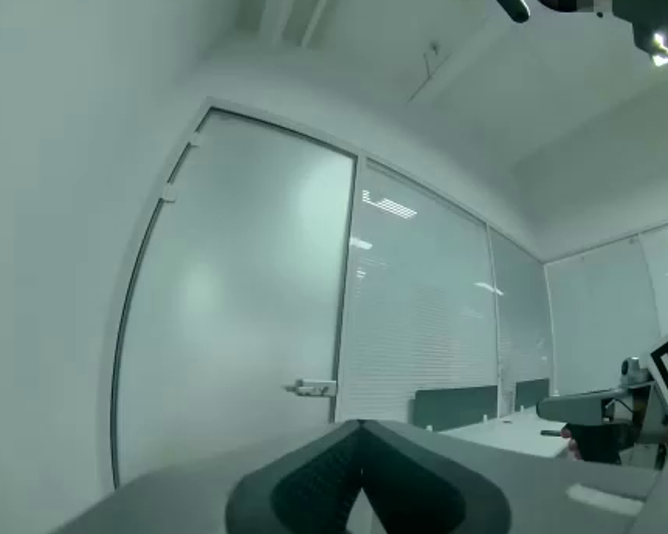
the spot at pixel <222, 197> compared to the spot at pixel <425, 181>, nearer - the spot at pixel <222, 197>
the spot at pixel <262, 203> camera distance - 1088 mm
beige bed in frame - no
